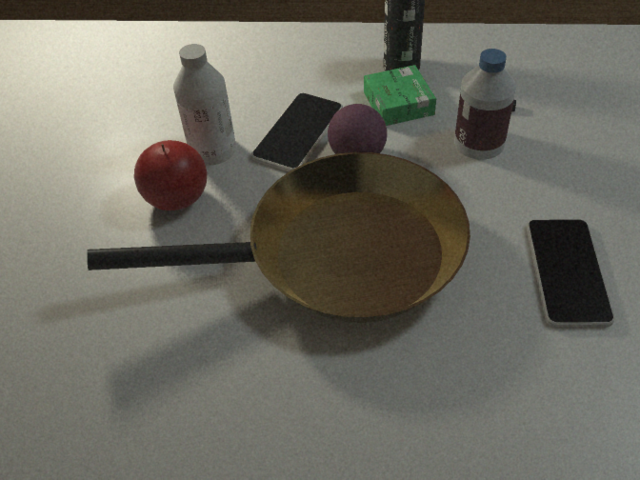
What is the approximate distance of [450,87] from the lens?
1.014 metres

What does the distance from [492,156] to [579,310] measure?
250mm

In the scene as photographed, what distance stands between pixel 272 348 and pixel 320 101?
392mm

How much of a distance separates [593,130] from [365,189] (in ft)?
1.058

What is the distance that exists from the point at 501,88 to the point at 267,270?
35.0cm

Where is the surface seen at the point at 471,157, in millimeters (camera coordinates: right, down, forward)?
(194, -105, 916)

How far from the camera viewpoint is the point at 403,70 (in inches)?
39.14

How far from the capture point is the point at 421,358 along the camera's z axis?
72.9cm

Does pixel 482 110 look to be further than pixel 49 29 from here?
No

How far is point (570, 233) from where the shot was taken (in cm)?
81.7

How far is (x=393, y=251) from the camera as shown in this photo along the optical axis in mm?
817

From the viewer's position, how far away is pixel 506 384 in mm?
705

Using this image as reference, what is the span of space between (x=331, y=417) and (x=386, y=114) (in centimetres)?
42.9

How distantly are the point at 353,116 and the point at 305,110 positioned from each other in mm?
132

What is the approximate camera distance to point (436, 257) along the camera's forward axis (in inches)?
31.83

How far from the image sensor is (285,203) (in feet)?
2.781

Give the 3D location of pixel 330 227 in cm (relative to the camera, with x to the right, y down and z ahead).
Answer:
(1.2, -1.5, 84.6)

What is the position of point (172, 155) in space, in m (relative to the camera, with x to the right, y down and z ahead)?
(-0.168, -0.096, 0.831)

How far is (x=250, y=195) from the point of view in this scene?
0.891 metres
